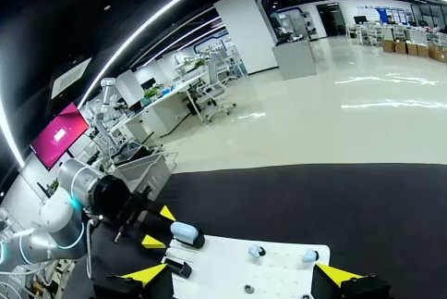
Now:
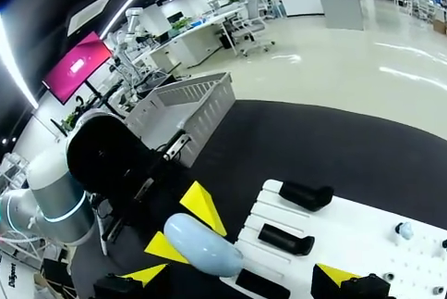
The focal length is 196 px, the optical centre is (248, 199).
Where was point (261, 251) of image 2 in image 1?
hidden
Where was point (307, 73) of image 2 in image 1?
[264, 131]
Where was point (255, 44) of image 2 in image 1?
[218, 109]
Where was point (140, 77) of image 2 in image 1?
[117, 147]
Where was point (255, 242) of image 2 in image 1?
hidden
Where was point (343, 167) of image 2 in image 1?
[225, 214]
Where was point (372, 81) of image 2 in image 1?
[324, 125]
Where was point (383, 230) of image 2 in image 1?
[247, 255]
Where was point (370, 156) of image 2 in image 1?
[248, 202]
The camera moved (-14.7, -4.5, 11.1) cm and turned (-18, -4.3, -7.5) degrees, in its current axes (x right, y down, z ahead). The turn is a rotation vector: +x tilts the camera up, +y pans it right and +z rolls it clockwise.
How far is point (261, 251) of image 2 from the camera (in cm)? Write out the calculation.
Same point in image 1: hidden, so can't triangulate
Depth ≈ 23.9 cm
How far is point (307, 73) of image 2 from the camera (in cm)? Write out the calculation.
Same point in image 1: (264, 131)
Lens distortion: too large to triangulate
Depth ≈ 172.4 cm
